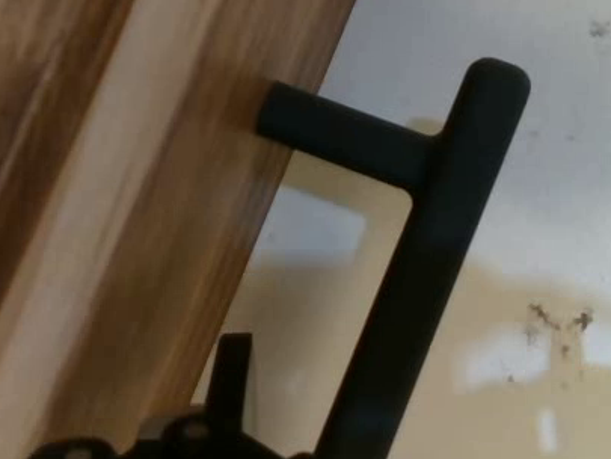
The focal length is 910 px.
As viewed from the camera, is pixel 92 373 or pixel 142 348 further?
pixel 142 348

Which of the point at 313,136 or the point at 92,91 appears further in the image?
the point at 313,136

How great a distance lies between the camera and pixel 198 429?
0.420 ft

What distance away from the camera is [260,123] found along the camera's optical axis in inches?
8.34

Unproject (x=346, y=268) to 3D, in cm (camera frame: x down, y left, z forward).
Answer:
(1.1, -1.2, 27.2)

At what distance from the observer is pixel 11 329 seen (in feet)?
0.497

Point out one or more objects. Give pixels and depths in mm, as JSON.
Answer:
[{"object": "handle bar", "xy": [429, 260], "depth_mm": 199}]

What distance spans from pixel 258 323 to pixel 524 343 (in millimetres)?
77

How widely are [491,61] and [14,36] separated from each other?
0.107 meters

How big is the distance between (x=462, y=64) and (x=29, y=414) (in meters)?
0.171

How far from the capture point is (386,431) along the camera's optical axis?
19.8 centimetres

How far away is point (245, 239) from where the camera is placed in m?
0.255

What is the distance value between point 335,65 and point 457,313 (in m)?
0.084

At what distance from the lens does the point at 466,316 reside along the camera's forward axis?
265mm

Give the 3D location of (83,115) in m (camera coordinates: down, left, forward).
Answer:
(-0.019, 0.037, 0.149)

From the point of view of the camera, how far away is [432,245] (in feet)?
0.652

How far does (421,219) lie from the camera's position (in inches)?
7.85

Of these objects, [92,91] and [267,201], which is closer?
[92,91]
